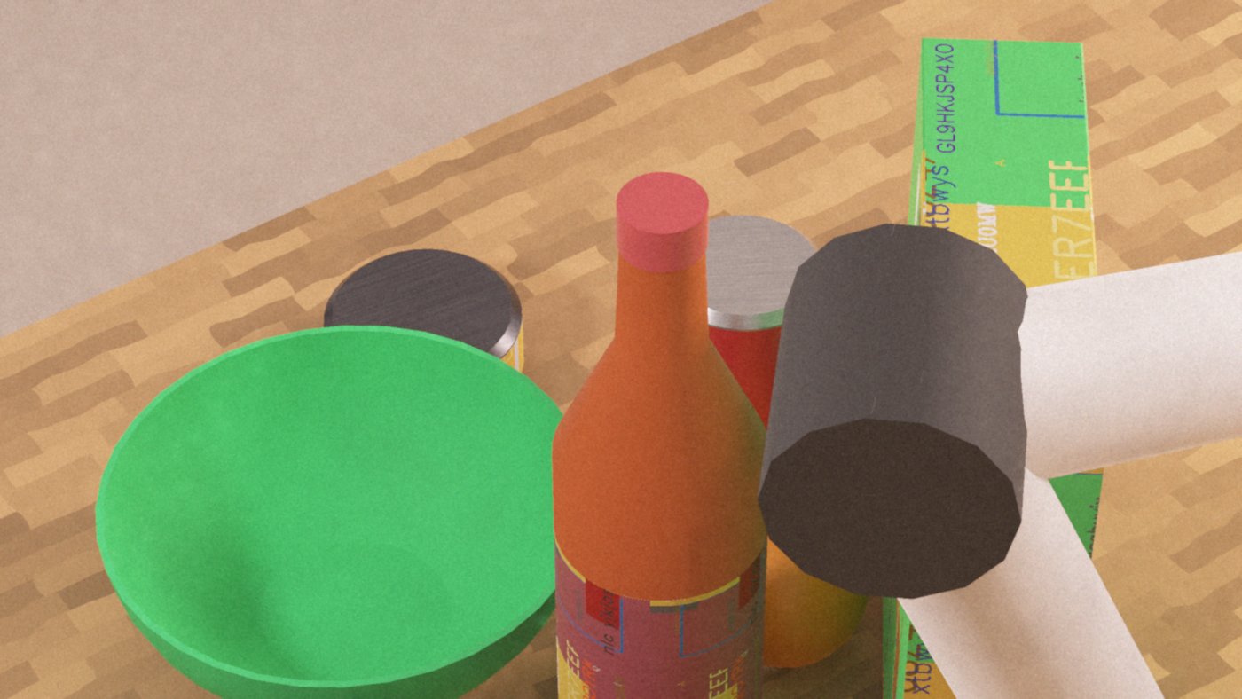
Of the two, the bottle at column 660, row 482 and the bowl at column 336, row 517, which one is farther back?
Answer:
the bowl
What's the z-distance of the point at column 1031, row 311 from the camera? (in m)
Answer:
Maybe 0.81 m.
I'm wondering how far the bowl at column 336, row 517 is from the bottle at column 660, row 482. (in m)
Answer:
Straight line: 0.29 m.
Checking: how far is the point at column 872, row 77 from my camera right now? (in m)
Answer:
1.60 m.
distance from camera to the point at column 247, row 561? (in m)
Answer:
It's about 1.37 m away.
